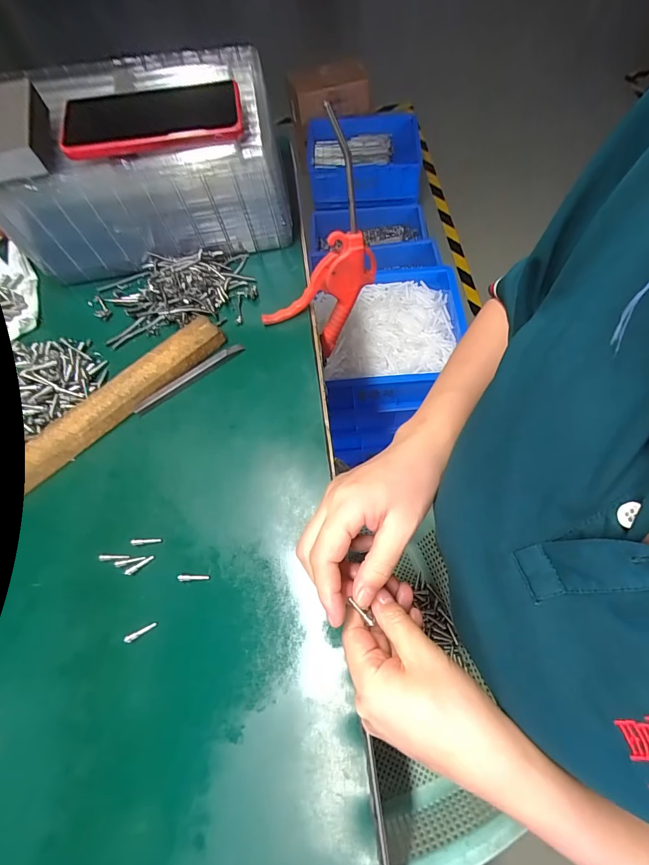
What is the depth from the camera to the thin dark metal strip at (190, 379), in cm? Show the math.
Opposite edges: (135, 410), (240, 345)
True size across the view ≈ 12.5 cm
Size in the image = √((240 − 135)² + (410 − 345)²) = 123 px
Focal length ≈ 390 px
Depth = focal length × true size / size in the image = 390 × 12.5 / 123 = 39.6 cm
